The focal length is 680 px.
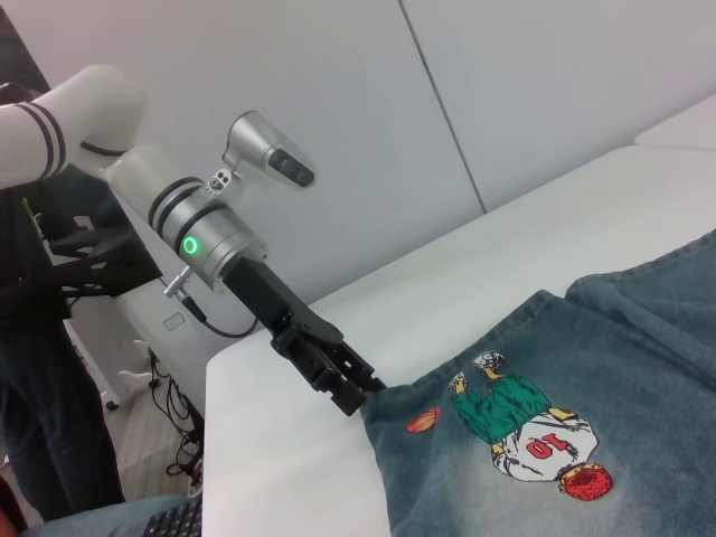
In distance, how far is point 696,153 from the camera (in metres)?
0.73

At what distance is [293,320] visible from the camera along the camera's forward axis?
495 mm

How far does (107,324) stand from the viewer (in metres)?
2.35

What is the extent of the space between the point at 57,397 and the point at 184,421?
546 mm

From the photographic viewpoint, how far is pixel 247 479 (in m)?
0.53

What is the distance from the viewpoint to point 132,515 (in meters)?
0.91

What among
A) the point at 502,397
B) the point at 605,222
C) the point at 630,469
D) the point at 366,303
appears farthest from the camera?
the point at 366,303

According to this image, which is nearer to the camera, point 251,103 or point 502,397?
point 502,397

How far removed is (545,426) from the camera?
0.42m

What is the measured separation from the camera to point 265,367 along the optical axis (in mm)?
719

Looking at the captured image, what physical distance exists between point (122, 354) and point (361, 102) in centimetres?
187.5

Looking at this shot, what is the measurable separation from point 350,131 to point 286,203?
115 mm

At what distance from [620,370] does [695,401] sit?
0.07m

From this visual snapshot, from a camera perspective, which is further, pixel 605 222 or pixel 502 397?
pixel 605 222

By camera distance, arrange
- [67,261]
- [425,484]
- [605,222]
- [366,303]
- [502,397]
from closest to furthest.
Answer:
[425,484], [502,397], [605,222], [366,303], [67,261]

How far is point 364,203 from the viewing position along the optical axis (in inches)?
33.10

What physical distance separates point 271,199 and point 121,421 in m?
1.76

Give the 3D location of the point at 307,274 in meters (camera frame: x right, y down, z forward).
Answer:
(-0.072, 0.006, 0.853)

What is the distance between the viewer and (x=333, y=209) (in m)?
0.84

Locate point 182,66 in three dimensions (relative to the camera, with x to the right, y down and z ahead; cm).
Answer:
(-20.1, -22.6, 75.7)

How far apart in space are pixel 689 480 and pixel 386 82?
59.0 cm

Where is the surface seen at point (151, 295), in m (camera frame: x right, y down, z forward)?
(-0.437, 0.053, 1.399)

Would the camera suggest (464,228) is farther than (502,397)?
Yes
